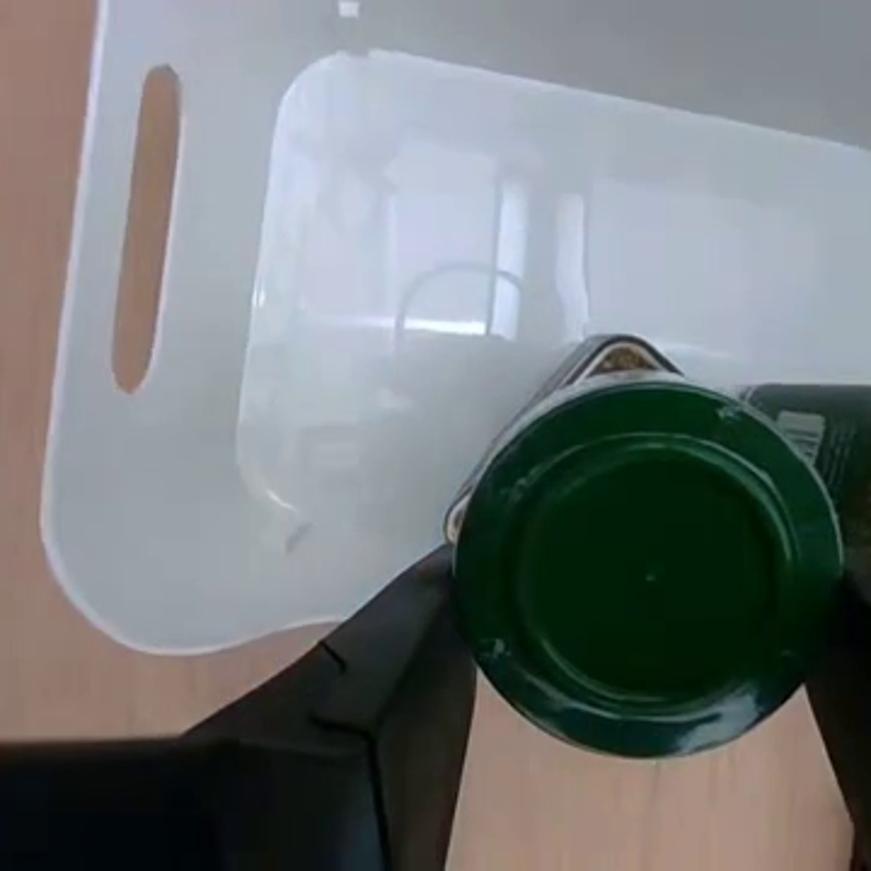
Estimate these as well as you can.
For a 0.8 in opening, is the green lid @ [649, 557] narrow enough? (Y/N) N
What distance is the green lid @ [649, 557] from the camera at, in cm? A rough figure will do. 9 cm
